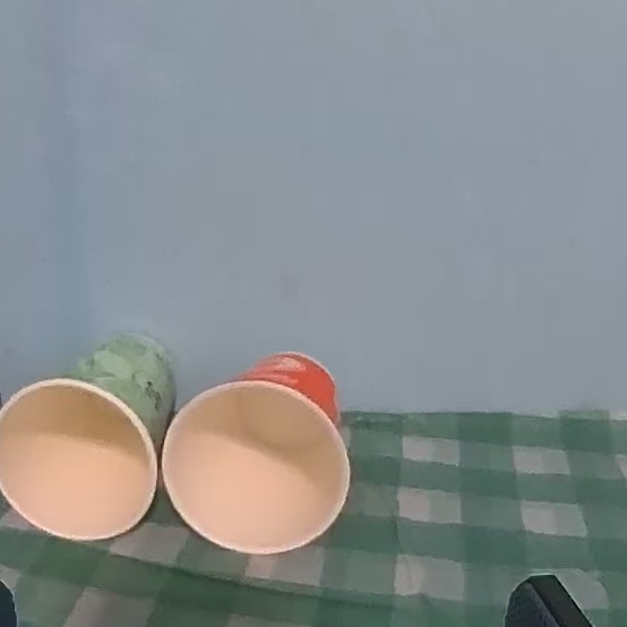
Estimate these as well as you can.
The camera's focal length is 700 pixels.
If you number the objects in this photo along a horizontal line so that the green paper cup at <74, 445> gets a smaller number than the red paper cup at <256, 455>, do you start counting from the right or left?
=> Left.
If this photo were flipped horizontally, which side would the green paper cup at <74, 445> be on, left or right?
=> Right.
